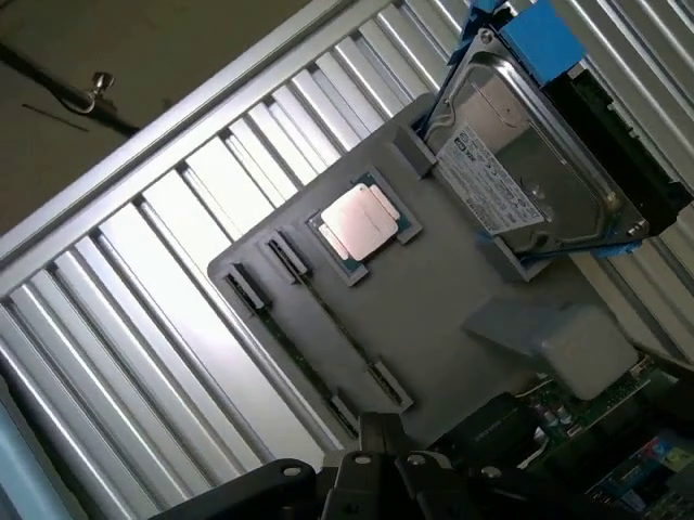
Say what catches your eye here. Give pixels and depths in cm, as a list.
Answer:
- ram [332,320]: 29.5 cm

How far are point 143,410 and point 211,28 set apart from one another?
3.505 feet

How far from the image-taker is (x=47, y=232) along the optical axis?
31.2cm

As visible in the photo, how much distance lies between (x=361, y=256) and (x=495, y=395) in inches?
5.36

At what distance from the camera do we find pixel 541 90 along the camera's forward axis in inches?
6.03

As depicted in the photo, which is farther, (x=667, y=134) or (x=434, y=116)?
(x=667, y=134)

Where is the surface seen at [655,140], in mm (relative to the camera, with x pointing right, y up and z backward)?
(230, 93, -313)

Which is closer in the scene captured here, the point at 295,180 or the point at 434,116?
the point at 434,116

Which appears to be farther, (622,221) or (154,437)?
(154,437)

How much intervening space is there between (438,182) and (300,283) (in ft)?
0.40

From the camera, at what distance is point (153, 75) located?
1.08m

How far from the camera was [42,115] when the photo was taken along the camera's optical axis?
1073mm

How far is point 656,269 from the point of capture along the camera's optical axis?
30.9 cm

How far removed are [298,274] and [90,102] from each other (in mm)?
390

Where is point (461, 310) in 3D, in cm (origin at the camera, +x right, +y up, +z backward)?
(8.1, -3.2, -30.0)

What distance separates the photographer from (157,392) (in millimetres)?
305

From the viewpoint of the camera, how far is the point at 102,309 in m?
0.31

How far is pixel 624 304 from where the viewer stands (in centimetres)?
30.8
